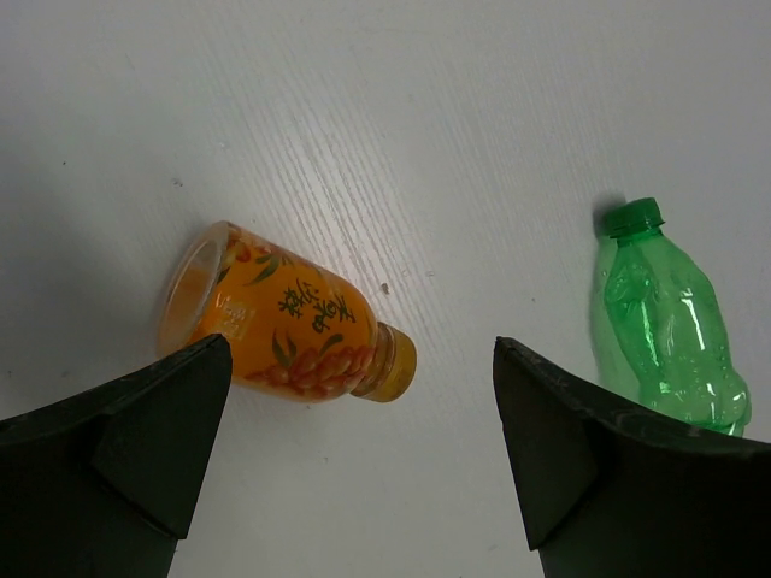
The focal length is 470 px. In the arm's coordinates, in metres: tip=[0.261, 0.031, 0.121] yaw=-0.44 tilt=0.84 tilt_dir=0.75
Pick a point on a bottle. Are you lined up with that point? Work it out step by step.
Bottle: at (309, 342)
Going straight down, the gripper lands at: (321, 322)
Error right in the image ≈ -0.006 m
Error up in the image ≈ -0.007 m
Image right, in the arm's axes = (cos(yaw), sin(yaw)) = (cos(-0.44), sin(-0.44)) = (0.905, -0.426)
Image up, in the arm's axes = (-sin(yaw), cos(yaw)) = (0.426, 0.905)
Move = error right * image right + error up * image up = -0.006 * (0.905, -0.426) + (-0.007) * (0.426, 0.905) = (-0.008, -0.004) m
New position = tip + move = (0.261, 0.031) + (-0.008, -0.004) = (0.253, 0.027) m
Distance to move = sqrt((-0.008)^2 + (-0.004)^2) = 0.009 m
Lined up (within 0.02 m)? 0.009 < 0.02, so yes
